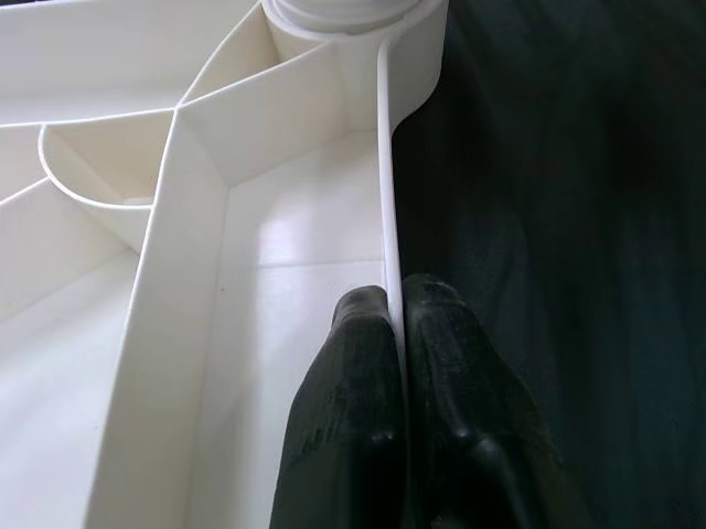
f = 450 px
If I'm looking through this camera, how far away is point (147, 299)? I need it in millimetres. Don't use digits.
one hundred fifteen millimetres
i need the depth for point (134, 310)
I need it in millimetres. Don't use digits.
one hundred thirteen millimetres
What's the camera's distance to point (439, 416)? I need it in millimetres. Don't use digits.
fifty-nine millimetres
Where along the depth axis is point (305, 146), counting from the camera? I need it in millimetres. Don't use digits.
one hundred seventy-seven millimetres
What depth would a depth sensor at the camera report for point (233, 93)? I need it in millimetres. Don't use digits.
one hundred fifty-five millimetres
